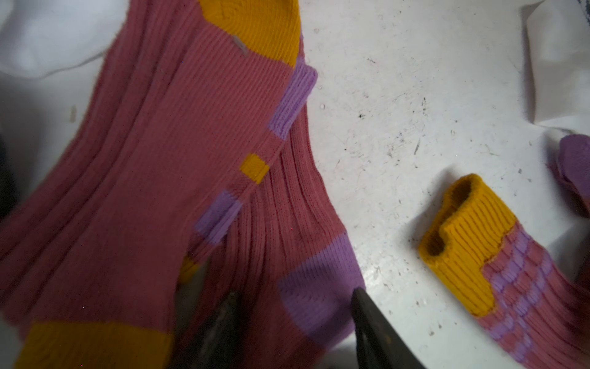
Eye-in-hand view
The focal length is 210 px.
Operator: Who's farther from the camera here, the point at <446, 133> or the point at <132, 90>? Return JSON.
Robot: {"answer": "point at <446, 133>"}
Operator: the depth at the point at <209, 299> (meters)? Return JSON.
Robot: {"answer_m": 0.09}
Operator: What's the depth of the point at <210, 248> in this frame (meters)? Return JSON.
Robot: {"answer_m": 0.09}
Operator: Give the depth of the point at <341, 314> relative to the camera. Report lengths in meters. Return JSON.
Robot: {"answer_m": 0.09}
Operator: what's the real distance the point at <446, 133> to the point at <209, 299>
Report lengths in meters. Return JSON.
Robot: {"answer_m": 0.17}
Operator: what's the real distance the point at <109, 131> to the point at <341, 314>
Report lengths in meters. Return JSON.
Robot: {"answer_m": 0.12}
